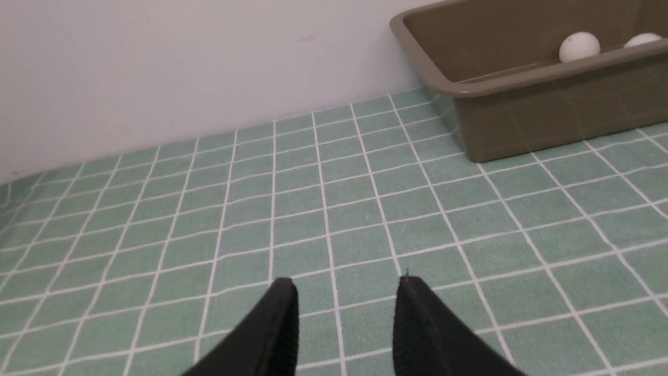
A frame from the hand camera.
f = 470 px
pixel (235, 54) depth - 21 in
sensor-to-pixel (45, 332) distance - 14 in
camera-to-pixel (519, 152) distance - 17 in
